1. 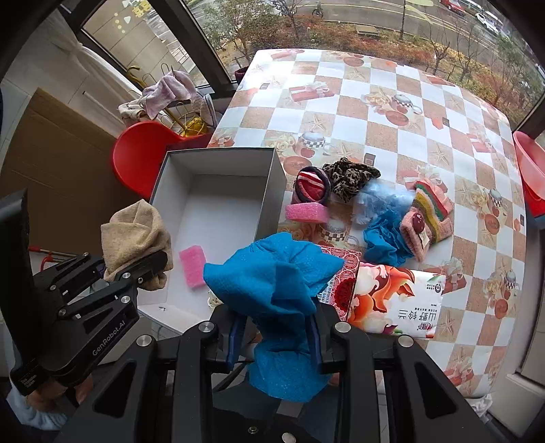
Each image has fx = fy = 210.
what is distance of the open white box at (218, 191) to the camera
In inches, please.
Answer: ~15.5 inches.
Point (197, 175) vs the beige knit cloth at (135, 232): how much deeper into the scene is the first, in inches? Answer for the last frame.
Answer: ~10.4 inches.
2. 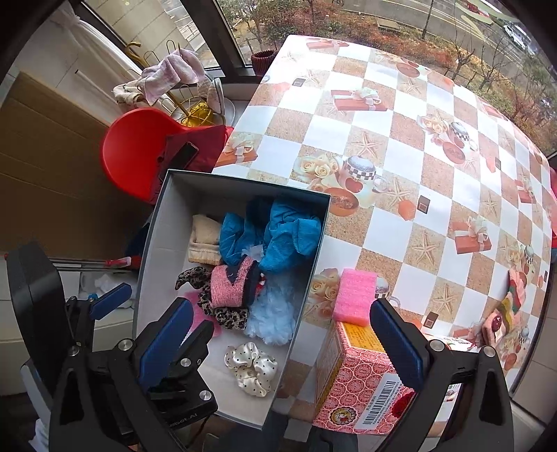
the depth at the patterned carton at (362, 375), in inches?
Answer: ~5.1 inches.
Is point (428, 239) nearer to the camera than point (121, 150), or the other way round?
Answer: Point (428, 239).
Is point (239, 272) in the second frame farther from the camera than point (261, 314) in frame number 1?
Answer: Yes.
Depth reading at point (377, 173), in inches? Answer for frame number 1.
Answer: ~11.4 inches.
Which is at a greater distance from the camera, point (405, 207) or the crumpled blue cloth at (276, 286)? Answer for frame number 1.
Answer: Point (405, 207).
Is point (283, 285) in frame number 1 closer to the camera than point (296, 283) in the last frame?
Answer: Yes.
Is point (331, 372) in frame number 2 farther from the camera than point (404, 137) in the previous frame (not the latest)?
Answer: No.
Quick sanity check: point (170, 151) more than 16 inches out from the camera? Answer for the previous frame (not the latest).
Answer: No.
